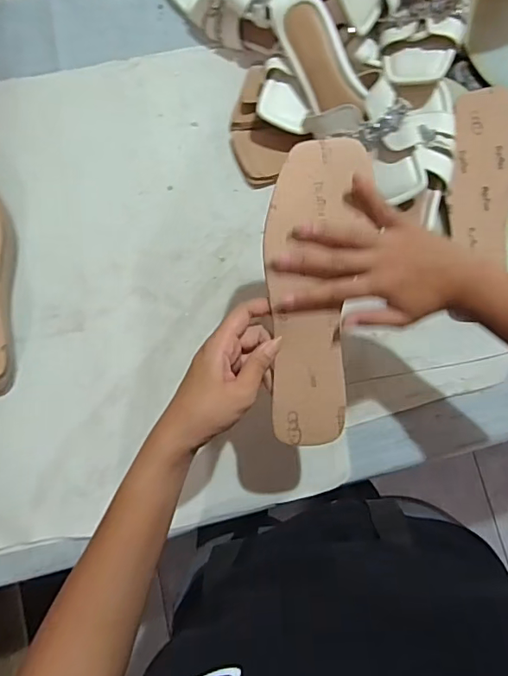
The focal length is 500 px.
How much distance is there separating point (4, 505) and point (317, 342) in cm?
35.9

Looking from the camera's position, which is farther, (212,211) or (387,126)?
(212,211)

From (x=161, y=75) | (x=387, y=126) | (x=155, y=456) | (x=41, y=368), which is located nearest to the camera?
(x=155, y=456)

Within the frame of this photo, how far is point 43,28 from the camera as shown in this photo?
632mm

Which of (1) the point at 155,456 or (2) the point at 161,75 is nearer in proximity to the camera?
(1) the point at 155,456

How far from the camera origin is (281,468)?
1.709 feet

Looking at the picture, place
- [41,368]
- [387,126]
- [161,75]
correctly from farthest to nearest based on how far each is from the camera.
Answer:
[161,75] > [41,368] > [387,126]

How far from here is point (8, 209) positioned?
1.926ft

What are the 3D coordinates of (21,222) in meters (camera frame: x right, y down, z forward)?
(-0.262, -0.133, 0.586)

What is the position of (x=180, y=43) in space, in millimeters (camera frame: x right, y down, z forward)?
(-93, -382, 633)

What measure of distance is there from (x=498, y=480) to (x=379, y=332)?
921 mm

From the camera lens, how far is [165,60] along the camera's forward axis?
2.039 feet

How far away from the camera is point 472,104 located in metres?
0.53

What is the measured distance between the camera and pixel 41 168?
0.60m

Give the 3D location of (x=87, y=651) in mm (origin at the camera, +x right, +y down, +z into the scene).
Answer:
(-99, 189, 328)

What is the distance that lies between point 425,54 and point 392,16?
58mm

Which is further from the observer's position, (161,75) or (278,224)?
(161,75)

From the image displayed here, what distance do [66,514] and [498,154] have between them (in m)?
0.58

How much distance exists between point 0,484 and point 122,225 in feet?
0.97

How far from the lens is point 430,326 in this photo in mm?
535

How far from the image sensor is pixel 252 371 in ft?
1.25

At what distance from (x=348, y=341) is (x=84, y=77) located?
46.2 cm

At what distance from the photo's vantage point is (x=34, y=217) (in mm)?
587
